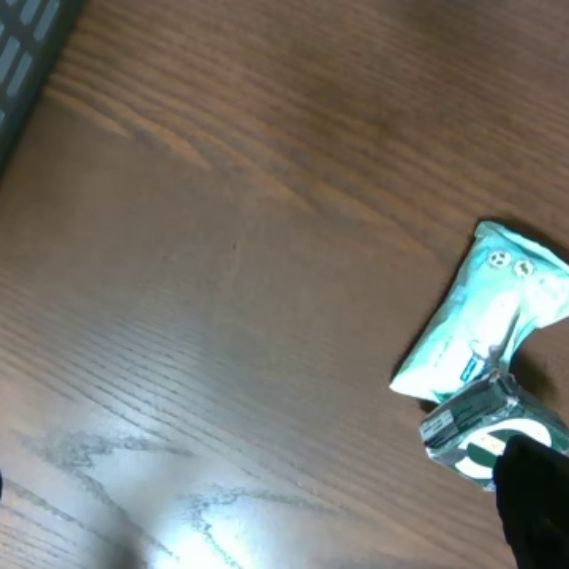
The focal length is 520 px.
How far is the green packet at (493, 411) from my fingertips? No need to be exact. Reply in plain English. The gap between the jaw tips and the green packet at (493, 411) is about 10 in.
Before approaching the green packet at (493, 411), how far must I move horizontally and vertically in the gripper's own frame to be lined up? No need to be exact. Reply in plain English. The in-plane displacement from the gripper axis to the green packet at (493, 411) amounts to 6 in right and 5 in down.
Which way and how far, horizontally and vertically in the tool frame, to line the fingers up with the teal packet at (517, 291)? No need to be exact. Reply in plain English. To center the teal packet at (517, 291) on the tool axis, the gripper moves 7 in right and 3 in down.
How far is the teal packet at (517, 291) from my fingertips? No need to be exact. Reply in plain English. The gap between the jaw tips and the teal packet at (517, 291) is about 11 in.
